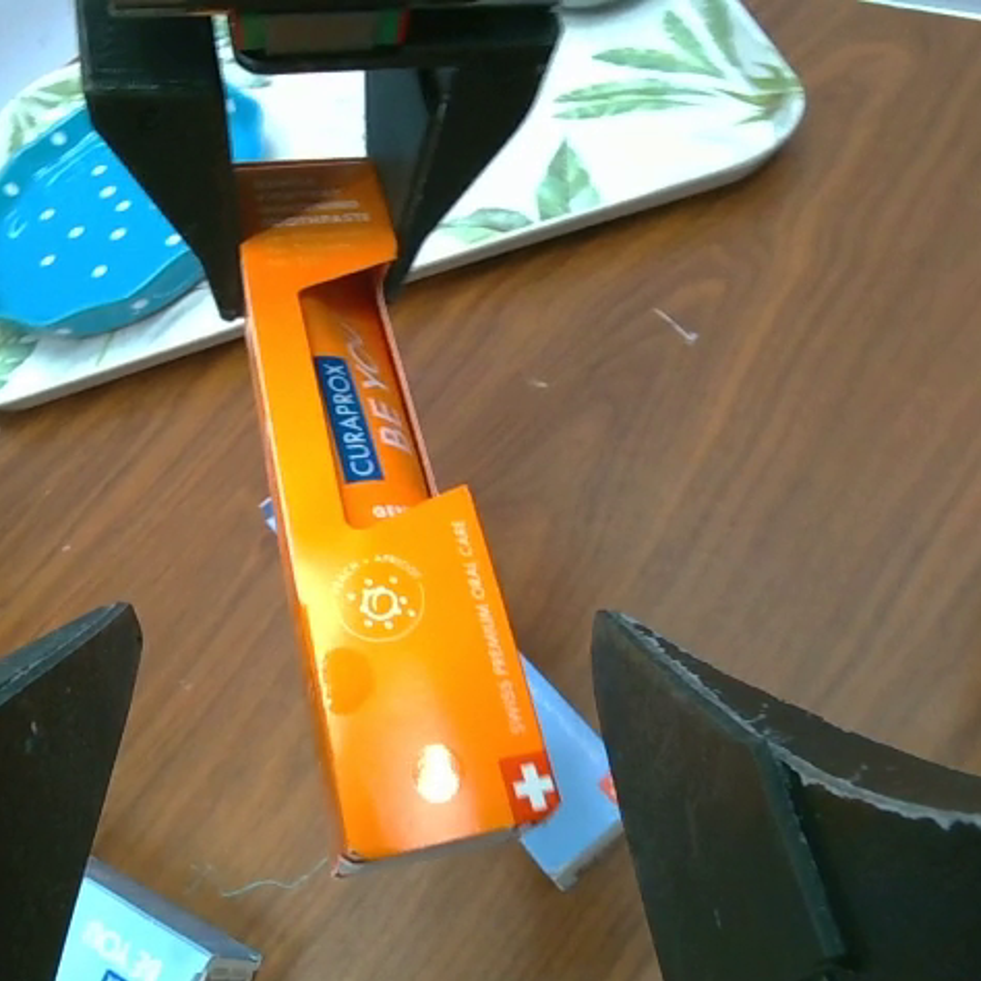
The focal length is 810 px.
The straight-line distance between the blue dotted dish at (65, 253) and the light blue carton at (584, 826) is 41 centimetres.
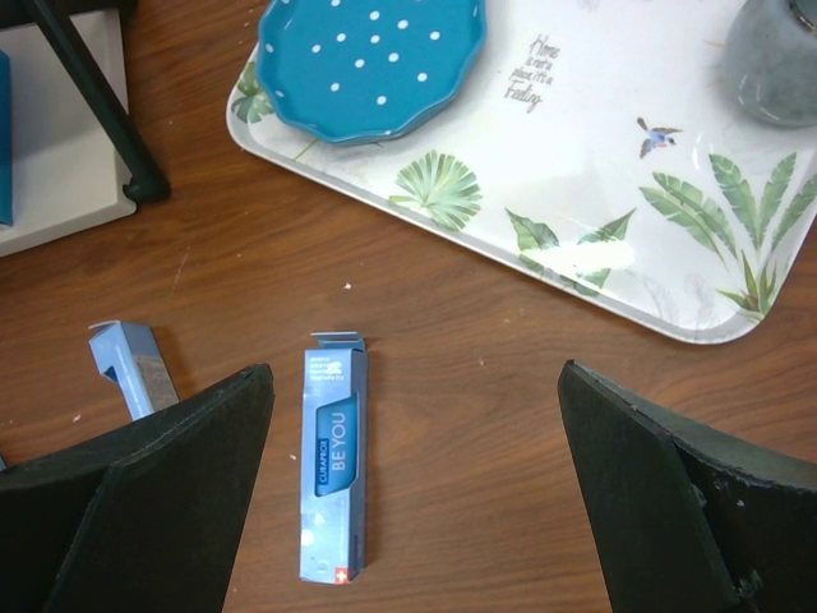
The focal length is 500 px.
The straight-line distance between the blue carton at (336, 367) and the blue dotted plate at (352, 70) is 24 centimetres.
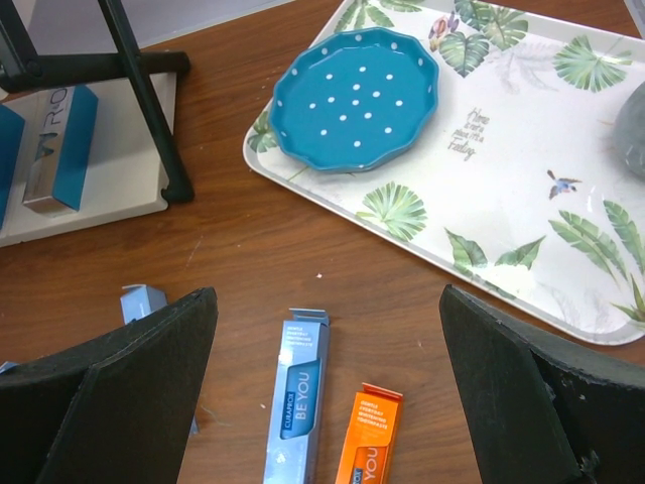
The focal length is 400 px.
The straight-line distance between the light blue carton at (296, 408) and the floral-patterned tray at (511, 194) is 29 centimetres.
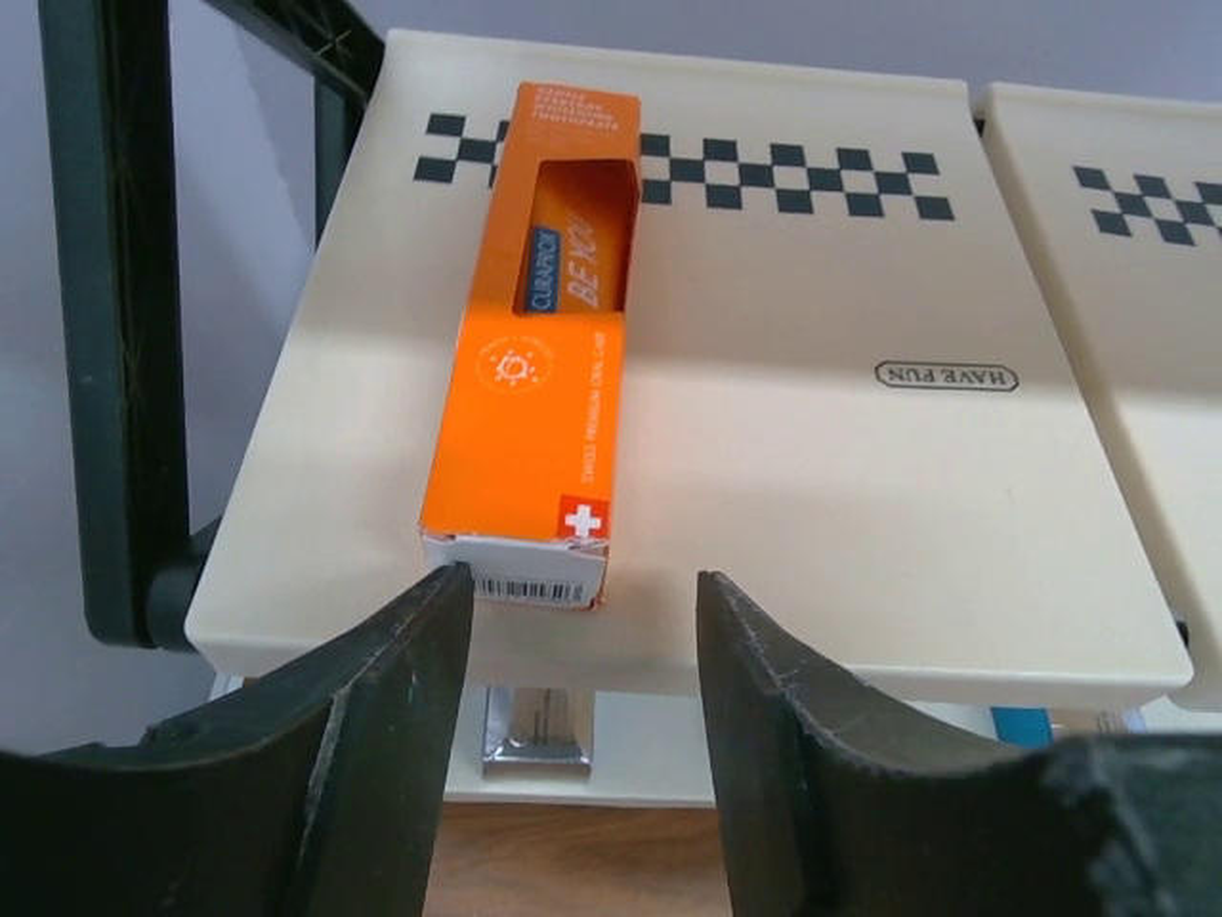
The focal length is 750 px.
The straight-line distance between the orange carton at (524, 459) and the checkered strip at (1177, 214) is 27 centimetres.
